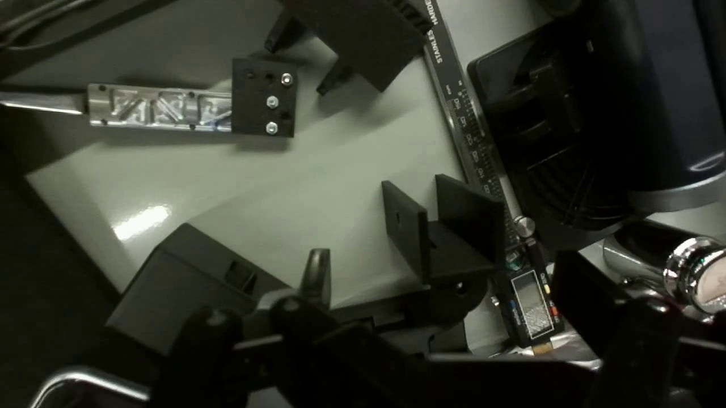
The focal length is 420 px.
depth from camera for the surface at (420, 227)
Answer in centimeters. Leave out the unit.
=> 17.1
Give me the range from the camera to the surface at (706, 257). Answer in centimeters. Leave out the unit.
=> 20.1
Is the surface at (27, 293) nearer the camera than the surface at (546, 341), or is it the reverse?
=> surface at (27, 293)
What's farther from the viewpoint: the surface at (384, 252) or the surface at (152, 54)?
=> surface at (384, 252)
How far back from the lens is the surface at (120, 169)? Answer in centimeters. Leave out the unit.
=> 21.4
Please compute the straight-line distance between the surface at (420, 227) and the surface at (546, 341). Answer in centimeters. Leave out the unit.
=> 13.6
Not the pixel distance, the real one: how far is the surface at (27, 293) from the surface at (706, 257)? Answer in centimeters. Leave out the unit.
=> 32.3
